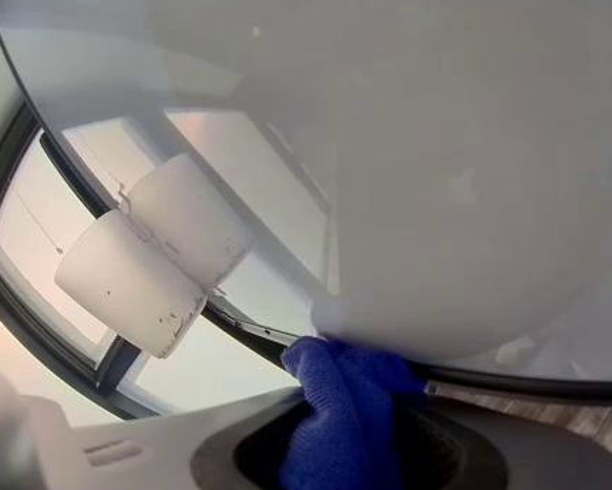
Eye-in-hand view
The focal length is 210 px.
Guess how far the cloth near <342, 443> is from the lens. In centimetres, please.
~5.6 cm
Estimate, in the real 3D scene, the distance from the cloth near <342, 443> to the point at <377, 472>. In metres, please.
~0.023 m
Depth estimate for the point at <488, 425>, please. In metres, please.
~0.039 m
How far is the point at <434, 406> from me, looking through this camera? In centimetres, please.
~6.0 cm
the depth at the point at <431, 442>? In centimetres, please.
~4.8 cm
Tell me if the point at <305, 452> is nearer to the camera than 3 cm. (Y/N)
N
